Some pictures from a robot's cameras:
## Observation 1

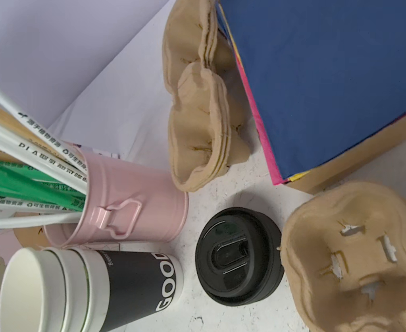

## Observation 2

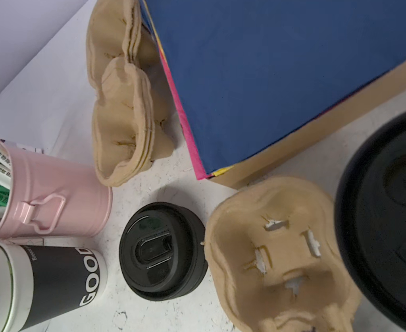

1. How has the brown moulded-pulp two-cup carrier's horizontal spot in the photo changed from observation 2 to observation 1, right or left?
right
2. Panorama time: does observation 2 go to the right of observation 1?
yes
